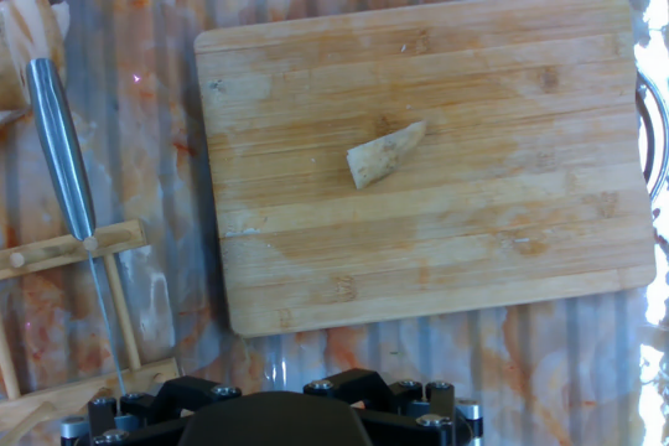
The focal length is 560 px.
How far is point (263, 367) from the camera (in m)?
0.450
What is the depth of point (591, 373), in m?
0.456
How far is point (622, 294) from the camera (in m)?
0.455
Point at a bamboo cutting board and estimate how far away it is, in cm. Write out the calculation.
Location: (471, 259)
Edge pixels: (215, 185), (635, 134)
Span in the image = √((635 - 215)² + (185 - 134)²) = 423 px
Physical span ≈ 32.9 cm
Depth = focal length · physical span / span in the image = 560 · 32.9 / 423 = 43.6 cm
